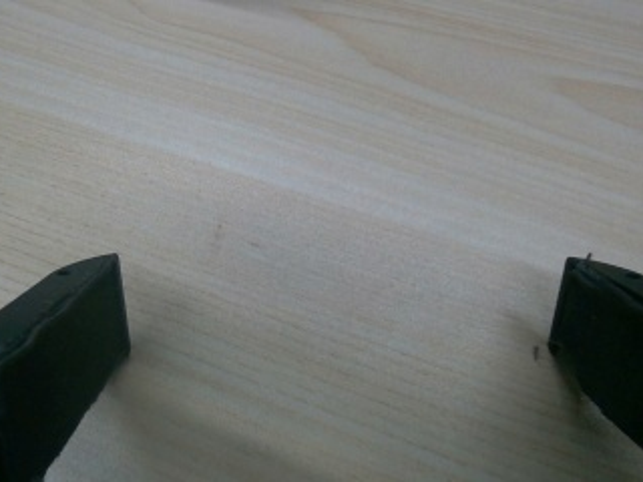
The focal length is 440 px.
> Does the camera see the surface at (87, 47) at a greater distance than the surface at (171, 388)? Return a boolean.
true
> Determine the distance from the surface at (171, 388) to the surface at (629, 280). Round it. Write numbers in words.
nine centimetres
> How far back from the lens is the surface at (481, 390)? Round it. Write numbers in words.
ten centimetres
